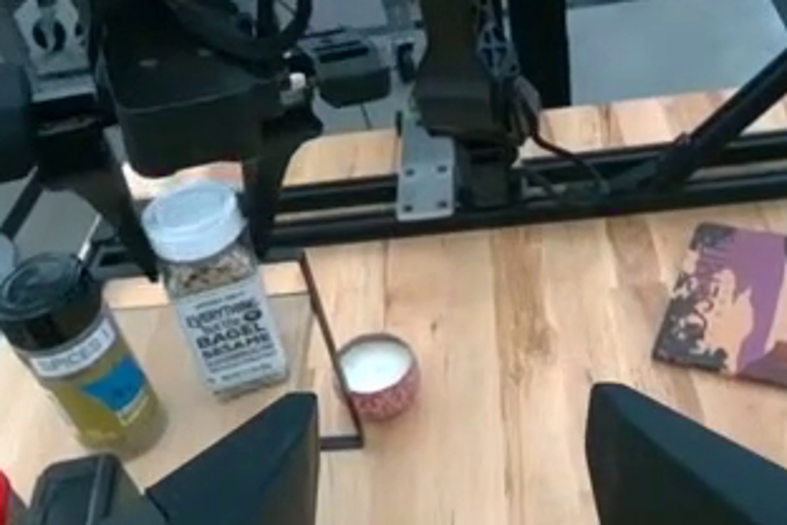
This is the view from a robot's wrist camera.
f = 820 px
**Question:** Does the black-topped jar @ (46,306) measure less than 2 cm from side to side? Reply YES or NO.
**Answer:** NO

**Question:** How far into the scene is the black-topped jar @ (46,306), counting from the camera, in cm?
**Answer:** 35 cm

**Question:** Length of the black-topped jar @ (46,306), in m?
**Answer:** 0.11 m

